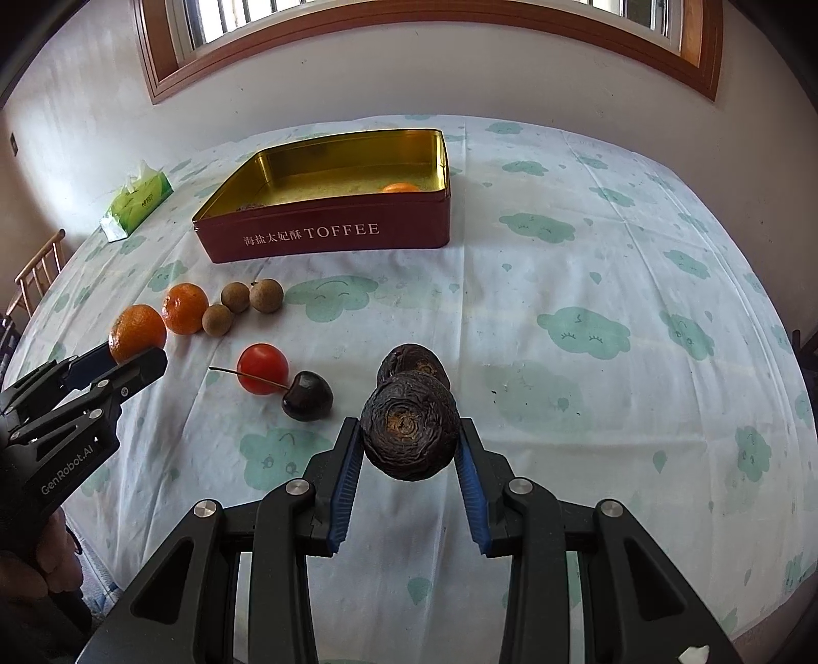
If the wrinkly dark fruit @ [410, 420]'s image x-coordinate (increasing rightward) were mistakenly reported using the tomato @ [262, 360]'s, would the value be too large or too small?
too small

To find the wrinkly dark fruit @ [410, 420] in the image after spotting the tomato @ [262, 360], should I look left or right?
right

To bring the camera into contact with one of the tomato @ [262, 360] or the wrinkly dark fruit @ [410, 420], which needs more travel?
the tomato

